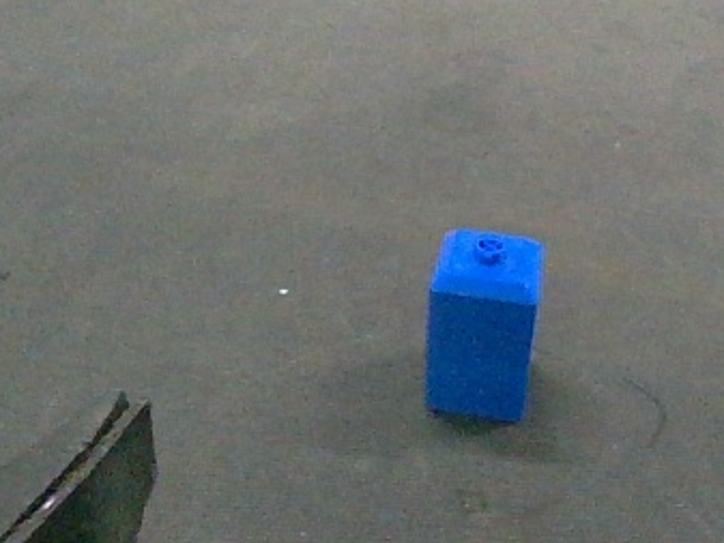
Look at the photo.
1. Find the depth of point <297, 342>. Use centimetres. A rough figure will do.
44 centimetres.
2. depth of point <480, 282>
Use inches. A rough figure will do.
14 inches.
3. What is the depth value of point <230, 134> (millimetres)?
628 millimetres.
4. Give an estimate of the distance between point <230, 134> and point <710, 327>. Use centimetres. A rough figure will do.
36 centimetres.
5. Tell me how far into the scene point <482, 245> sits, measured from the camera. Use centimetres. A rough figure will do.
37 centimetres.
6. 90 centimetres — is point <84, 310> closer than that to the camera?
Yep.
